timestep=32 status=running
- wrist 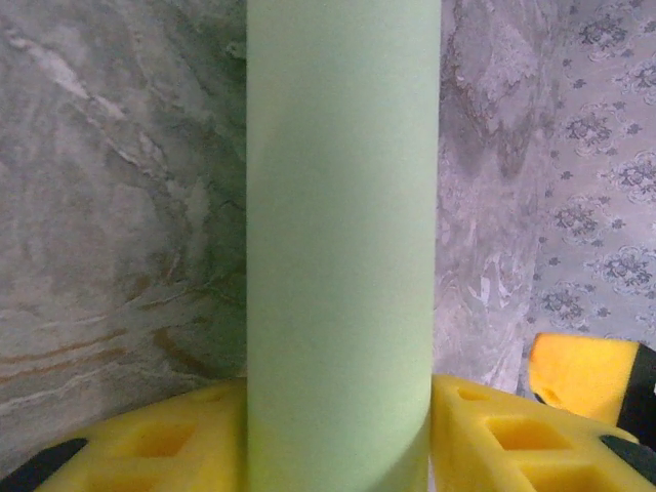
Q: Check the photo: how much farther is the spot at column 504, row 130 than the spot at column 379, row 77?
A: Around 21.8 centimeters deeper.
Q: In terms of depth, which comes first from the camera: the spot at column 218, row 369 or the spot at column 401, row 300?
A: The spot at column 401, row 300 is in front.
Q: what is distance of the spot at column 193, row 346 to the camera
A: Looks like 8.8 centimeters.
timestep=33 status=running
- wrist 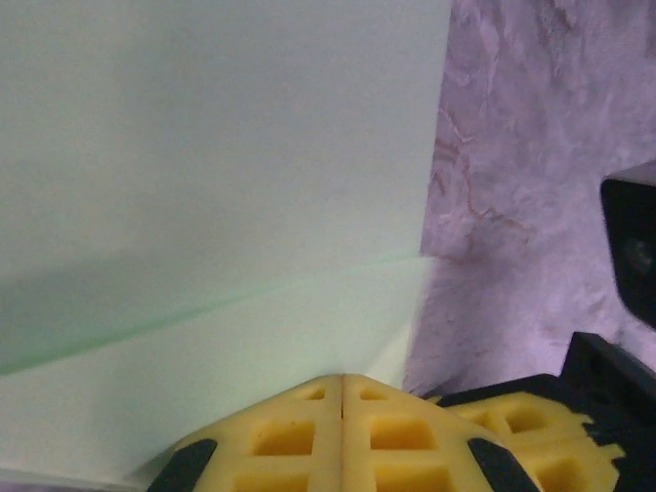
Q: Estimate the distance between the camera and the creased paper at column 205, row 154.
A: 5.8 centimeters from the camera.
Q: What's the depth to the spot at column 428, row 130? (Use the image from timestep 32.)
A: Looks like 6.7 centimeters.
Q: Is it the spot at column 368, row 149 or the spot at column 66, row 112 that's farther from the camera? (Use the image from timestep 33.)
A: The spot at column 368, row 149 sits farther back.
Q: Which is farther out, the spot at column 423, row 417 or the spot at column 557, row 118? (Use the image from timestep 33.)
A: The spot at column 557, row 118 sits farther back.
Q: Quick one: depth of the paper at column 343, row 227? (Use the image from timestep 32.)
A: 6.1 centimeters or so.
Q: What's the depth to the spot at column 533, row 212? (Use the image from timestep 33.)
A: About 16.2 centimeters.
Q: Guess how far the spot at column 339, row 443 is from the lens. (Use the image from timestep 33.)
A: Maybe 6.2 centimeters.
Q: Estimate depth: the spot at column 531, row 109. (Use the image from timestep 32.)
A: 34.1 centimeters or so.
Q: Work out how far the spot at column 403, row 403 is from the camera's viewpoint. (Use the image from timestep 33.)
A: The camera is 7.5 centimeters from the spot at column 403, row 403.
